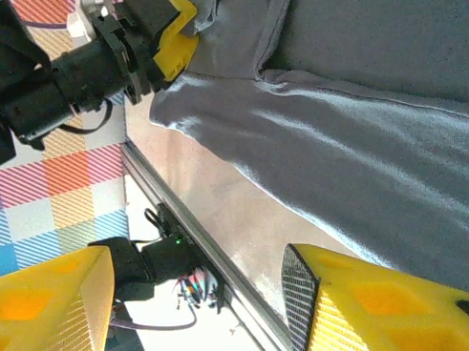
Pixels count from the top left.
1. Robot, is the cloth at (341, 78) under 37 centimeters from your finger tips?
Yes
